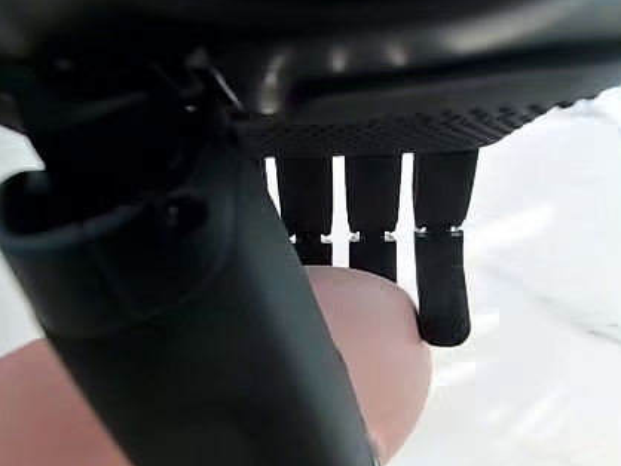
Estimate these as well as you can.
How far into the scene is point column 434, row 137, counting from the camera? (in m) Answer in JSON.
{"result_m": 0.067}
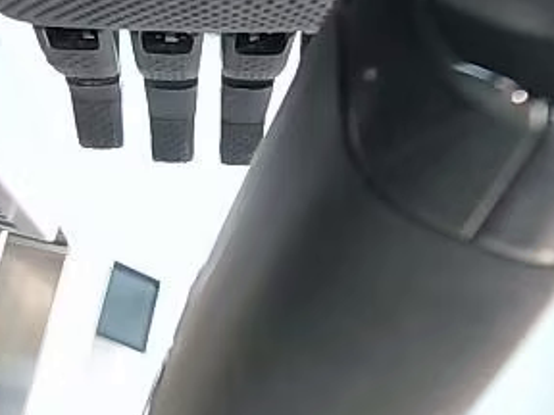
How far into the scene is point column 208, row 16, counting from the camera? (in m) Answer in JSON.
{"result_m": 0.079}
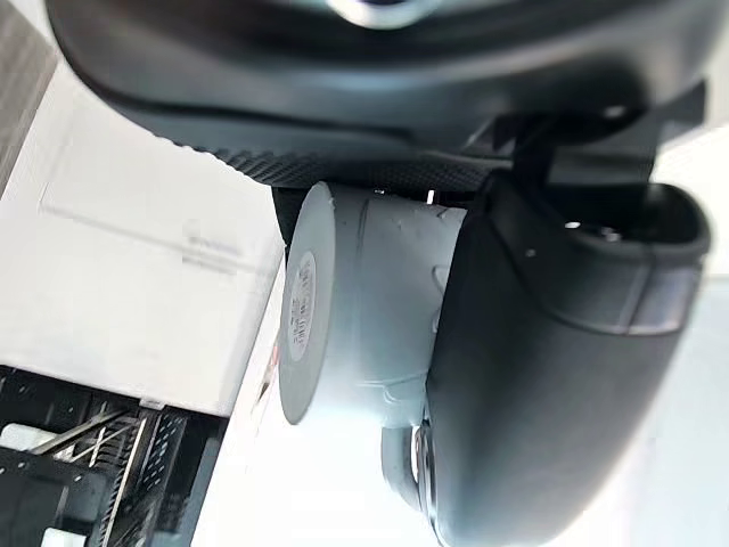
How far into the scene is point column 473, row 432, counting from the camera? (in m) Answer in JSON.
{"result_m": 0.062}
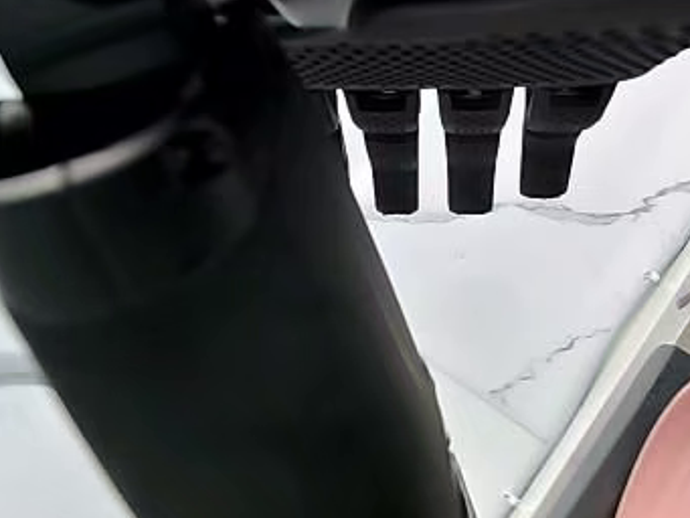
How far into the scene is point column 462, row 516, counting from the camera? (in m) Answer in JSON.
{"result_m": 0.079}
